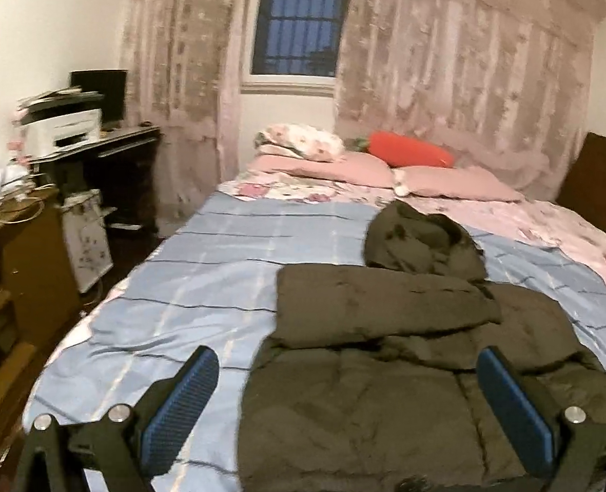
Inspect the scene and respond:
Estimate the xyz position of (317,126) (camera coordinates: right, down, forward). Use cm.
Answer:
(7.3, -69.6, 175.0)

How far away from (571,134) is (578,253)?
47.36 inches

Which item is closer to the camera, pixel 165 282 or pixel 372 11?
pixel 165 282

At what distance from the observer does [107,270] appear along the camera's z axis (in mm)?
1497

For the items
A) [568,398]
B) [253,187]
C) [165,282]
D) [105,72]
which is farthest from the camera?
[105,72]

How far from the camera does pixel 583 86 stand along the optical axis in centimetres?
126.4

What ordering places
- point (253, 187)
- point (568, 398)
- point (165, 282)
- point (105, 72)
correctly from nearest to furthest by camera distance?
point (568, 398) → point (165, 282) → point (253, 187) → point (105, 72)

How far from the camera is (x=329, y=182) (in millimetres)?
1443

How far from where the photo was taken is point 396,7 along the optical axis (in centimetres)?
133.0

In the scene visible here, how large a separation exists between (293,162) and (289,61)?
2.550 feet

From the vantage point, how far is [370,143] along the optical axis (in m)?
1.63

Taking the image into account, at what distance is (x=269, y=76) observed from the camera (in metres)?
1.74

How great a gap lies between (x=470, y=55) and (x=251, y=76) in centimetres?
131.8

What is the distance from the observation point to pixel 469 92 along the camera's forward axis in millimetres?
1490

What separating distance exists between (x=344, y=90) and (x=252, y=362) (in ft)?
5.20

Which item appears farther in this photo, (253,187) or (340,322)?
(253,187)

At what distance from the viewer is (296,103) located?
1.71 metres

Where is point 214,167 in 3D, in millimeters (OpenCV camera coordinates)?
(-534, -465, 1799)

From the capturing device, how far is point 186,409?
8.6cm

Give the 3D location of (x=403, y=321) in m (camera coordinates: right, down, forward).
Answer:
(0.150, 0.114, 0.452)

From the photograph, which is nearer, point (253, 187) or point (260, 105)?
point (253, 187)

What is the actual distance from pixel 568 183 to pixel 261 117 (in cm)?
207.4

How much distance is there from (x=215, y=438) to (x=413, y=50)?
6.124 feet
